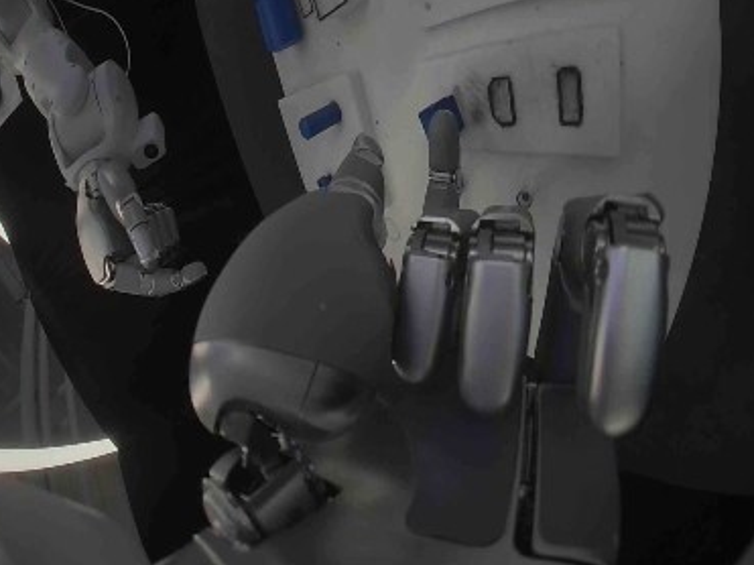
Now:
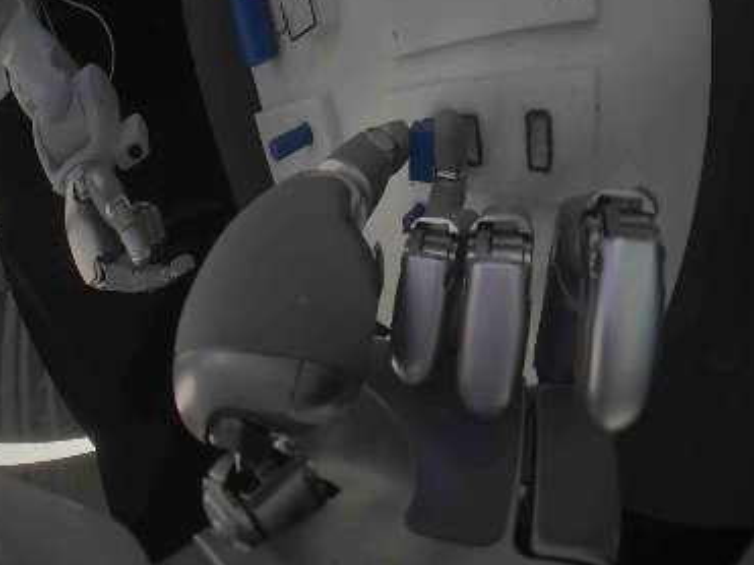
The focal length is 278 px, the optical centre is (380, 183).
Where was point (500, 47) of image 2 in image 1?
[530, 12]
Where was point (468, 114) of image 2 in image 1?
[500, 77]
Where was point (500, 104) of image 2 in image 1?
[532, 63]
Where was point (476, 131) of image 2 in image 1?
[509, 91]
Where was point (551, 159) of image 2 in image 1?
[582, 113]
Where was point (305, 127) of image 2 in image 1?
[333, 105]
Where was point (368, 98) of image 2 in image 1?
[399, 71]
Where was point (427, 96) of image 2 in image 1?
[461, 62]
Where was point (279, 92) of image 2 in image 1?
[304, 75]
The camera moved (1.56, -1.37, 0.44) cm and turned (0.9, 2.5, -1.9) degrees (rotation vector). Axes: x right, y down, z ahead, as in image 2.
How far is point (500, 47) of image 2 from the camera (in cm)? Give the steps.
In image 1: (530, 12)
Lens distortion: too large to triangulate
Depth by eye ~ 11.9 cm
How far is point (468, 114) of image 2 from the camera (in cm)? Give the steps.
In image 1: (500, 77)
Lens distortion: too large to triangulate
Depth by eye ~ 13.6 cm
